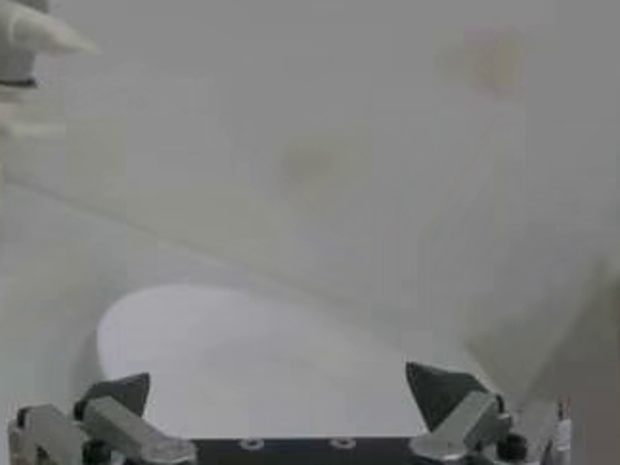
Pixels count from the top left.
Q: Give the depth of point (60, 192) relative to the camera. Give it in millimetres.
A: Approx. 721 mm
Q: How far apart are point (498, 52) and point (60, 192) in real space, point to point? Give it in millimetres.
A: Approx. 529 mm
Q: Tell me the distance from the viewpoint to point (305, 362). Give it in millimetres.
A: Approx. 525 mm
